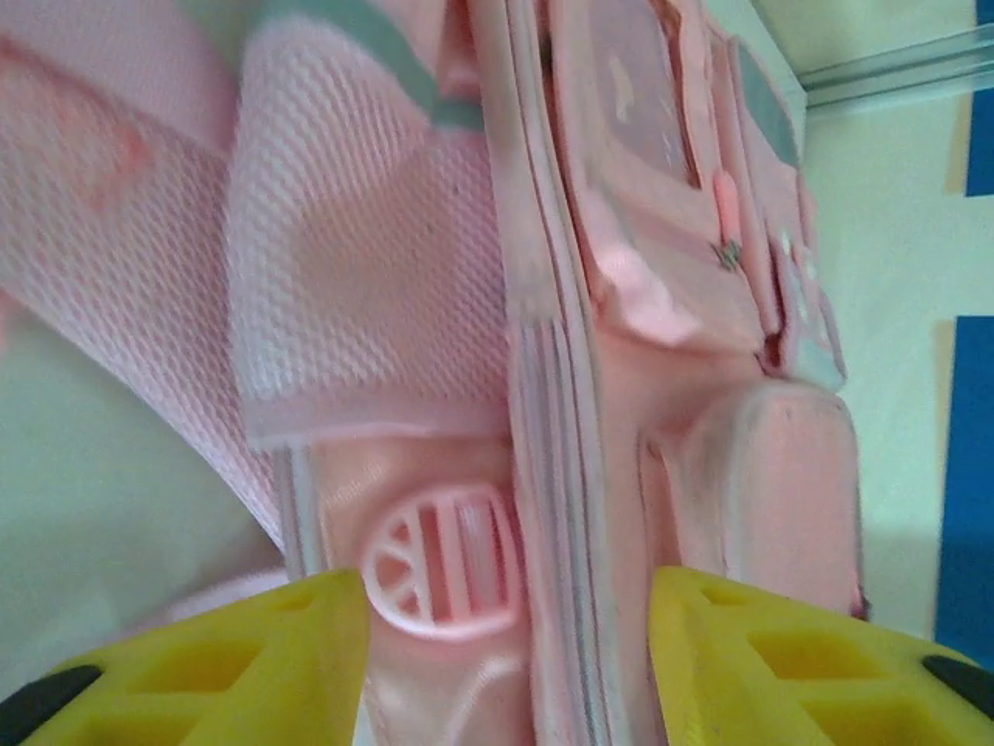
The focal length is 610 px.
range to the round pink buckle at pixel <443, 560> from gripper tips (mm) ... 42
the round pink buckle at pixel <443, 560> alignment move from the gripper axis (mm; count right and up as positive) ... (-14, -23)
